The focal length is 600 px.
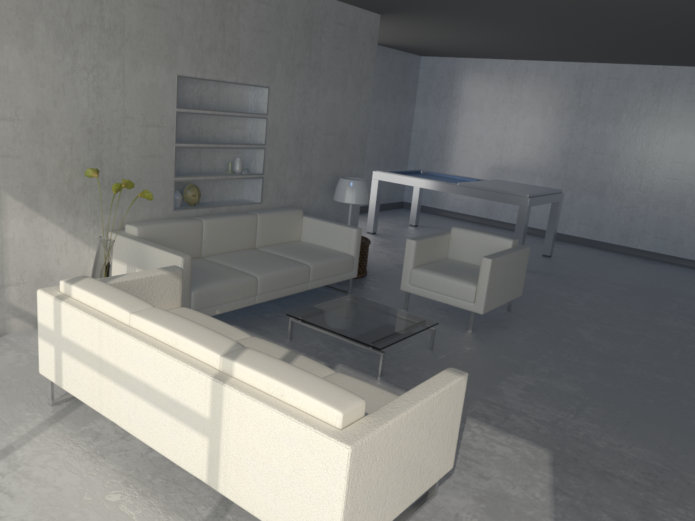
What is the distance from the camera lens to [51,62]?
3595 mm

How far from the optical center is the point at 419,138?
9.99 meters

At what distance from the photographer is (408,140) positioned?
10020mm

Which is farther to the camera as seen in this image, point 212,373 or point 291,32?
point 291,32

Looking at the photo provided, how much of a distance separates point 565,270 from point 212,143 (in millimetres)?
4380

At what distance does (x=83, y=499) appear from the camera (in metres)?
2.33

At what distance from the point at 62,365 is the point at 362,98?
4185mm

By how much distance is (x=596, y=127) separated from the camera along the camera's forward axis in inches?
327

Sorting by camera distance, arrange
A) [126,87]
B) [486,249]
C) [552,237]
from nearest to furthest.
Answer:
[126,87] → [486,249] → [552,237]

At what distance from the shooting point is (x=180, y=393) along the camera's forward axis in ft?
7.45

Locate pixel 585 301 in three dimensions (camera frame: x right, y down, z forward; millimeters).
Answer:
(2290, 395, 5793)

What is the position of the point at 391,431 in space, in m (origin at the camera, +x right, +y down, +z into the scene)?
(0.14, 0.56, 1.98)

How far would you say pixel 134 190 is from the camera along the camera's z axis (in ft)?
13.9

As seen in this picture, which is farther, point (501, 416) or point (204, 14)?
point (204, 14)

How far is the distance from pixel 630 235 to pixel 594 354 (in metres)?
4.43

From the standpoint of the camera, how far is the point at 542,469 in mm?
2869

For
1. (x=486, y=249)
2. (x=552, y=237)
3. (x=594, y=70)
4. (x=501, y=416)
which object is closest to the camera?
(x=501, y=416)

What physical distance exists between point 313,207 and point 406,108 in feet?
15.0

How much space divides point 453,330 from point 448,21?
10.6ft

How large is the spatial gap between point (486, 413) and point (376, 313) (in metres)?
1.15

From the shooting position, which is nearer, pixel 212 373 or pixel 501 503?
pixel 212 373

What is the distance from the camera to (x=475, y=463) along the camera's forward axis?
2.86 meters

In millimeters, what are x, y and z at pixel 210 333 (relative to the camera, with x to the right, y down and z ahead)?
(-538, 287, 2370)
